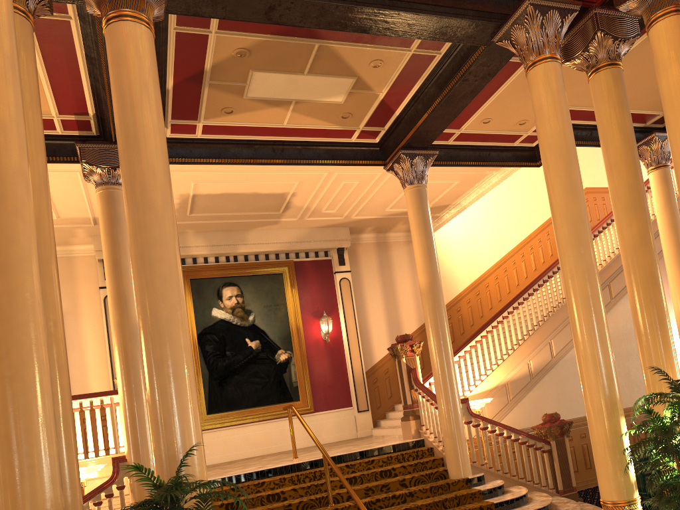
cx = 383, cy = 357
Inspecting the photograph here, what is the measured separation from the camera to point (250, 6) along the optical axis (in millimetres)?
5173

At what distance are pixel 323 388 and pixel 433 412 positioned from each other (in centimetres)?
436

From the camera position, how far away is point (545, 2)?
5.70 metres

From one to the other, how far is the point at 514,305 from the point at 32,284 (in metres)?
8.73

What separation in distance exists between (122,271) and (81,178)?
2740 millimetres

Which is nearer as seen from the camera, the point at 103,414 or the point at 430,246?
the point at 430,246

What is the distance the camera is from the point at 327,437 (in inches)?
502

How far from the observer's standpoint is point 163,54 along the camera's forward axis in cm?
602

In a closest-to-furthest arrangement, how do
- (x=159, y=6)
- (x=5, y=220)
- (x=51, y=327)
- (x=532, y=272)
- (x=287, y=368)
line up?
(x=5, y=220) < (x=51, y=327) < (x=159, y=6) < (x=287, y=368) < (x=532, y=272)

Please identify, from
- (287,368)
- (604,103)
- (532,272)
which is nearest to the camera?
(604,103)

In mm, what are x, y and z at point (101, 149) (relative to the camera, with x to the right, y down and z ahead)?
(-3492, -2545, 7037)

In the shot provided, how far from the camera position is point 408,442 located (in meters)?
9.37

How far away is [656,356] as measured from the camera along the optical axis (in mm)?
5916

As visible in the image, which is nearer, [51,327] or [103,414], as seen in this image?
[51,327]

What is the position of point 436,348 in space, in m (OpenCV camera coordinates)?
(0.76, -0.14, 8.57)

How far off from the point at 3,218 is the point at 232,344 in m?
9.24

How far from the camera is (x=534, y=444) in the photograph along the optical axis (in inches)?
356

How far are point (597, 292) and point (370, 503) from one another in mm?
4048

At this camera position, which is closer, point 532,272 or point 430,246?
point 430,246

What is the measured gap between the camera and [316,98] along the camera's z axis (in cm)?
742

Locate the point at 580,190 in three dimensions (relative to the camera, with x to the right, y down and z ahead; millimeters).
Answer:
(1920, -1661, 5745)

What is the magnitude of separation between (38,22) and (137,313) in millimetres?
3361

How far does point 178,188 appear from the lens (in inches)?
382
